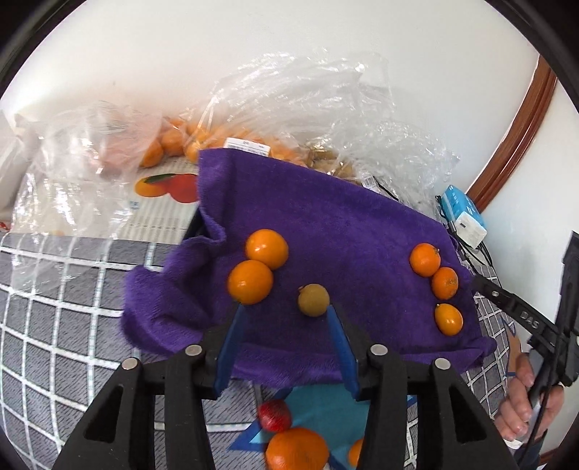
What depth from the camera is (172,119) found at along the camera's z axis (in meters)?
0.238

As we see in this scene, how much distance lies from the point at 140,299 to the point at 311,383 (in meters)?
0.125

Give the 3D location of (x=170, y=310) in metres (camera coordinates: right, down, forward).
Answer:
(-0.066, 0.034, 0.112)

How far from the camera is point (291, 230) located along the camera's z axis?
224 millimetres

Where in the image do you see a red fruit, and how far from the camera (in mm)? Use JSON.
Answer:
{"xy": [274, 415], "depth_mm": 110}

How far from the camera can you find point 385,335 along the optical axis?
18.2cm

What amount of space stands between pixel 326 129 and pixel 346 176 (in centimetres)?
8.7

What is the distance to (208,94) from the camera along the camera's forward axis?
0.741ft

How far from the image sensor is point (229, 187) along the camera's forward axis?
20.9cm

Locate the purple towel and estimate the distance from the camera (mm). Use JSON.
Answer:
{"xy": [326, 224], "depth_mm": 246}

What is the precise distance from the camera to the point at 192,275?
0.143m

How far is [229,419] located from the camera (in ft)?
0.370

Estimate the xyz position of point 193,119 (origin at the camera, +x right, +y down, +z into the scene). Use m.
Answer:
(-0.121, -0.172, 0.236)

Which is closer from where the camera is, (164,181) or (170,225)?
(170,225)

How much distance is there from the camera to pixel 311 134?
0.954 ft

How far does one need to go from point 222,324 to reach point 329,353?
0.103 metres

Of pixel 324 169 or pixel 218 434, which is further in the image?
pixel 324 169

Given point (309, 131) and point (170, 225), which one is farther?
point (309, 131)

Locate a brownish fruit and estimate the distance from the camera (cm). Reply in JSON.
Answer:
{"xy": [313, 299], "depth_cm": 16.3}

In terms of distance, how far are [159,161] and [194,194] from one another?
8.5 centimetres
